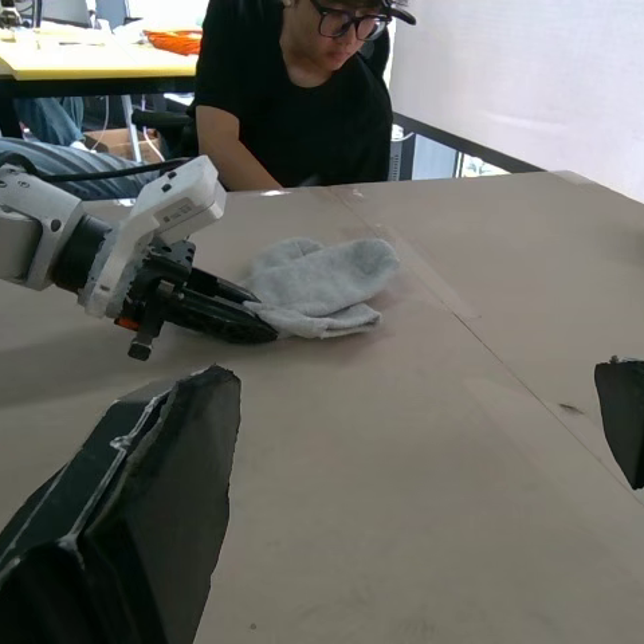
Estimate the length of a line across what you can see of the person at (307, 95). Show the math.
Real size: about 32.7 cm
Edges: (195, 95), (389, 95)
Apparent size = 389 - 195 = 194 px
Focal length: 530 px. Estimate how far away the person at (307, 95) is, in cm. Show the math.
Distance = focal length * real size / apparent size = 530 * 32.7 / 194 = 89.3 cm
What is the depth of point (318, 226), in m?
0.561
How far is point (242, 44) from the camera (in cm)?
82.9
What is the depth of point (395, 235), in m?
0.543
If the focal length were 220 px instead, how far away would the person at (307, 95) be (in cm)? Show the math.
Distance = focal length * real size / apparent size = 220 * 32.7 / 194 = 37.1 cm
